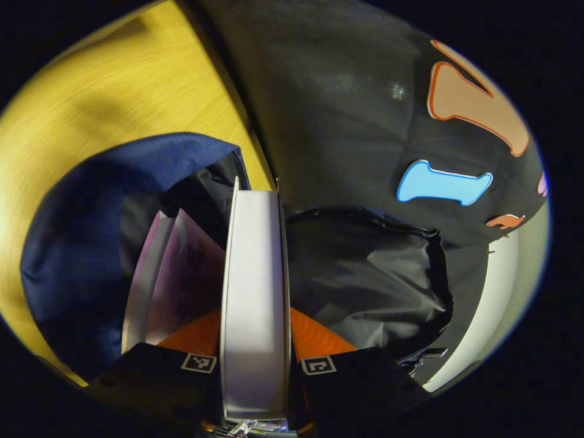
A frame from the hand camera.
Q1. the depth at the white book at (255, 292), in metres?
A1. 0.103 m.

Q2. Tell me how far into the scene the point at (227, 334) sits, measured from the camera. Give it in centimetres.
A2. 8.3 cm.

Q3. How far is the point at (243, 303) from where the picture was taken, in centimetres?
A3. 9.7 cm.

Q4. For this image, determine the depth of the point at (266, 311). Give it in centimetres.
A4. 9.7 cm.

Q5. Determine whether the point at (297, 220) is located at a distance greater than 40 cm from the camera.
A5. No.

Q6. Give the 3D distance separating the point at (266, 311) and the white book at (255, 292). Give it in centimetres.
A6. 1.4 cm.

